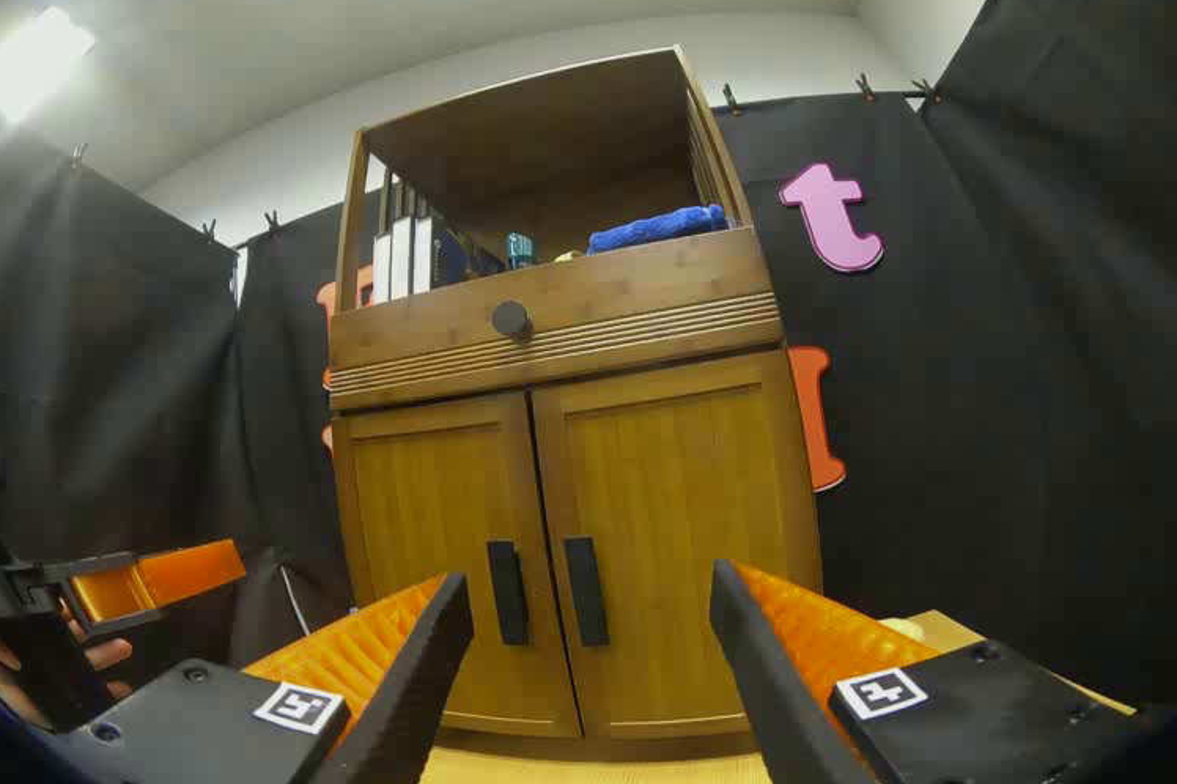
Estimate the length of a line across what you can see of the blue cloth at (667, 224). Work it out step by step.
True size ~ 18.0 cm
Opposite edges: (590, 240), (723, 214)
Size in pixels = sqrt((723 - 590)**2 + (240 - 214)**2) = 136 px
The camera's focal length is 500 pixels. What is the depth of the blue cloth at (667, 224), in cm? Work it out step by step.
Distance = focal length * true size / size in pixels = 500 * 18.0 / 136 = 66.2 cm
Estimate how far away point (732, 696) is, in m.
0.438
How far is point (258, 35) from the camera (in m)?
1.508
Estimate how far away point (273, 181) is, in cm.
200.9
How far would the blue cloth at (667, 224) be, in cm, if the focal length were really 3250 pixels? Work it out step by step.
Distance = focal length * true size / size in pixels = 3250 * 18.0 / 136 = 430.1 cm
